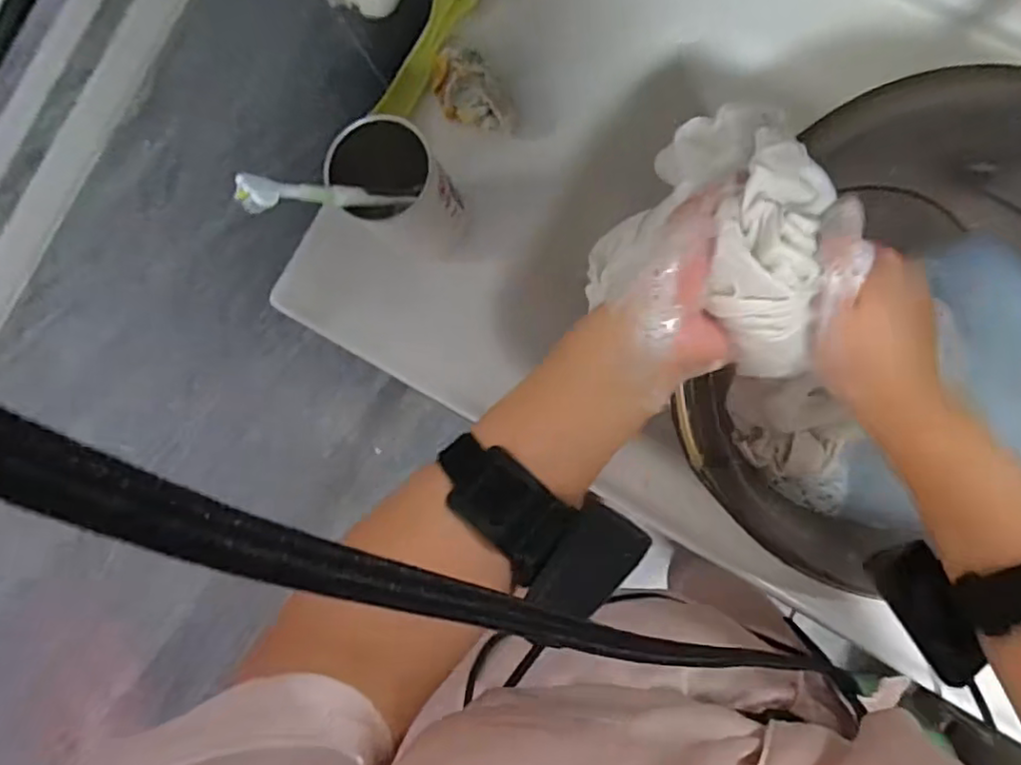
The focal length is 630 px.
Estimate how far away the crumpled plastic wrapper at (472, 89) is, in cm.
53.7
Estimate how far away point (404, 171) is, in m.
0.459
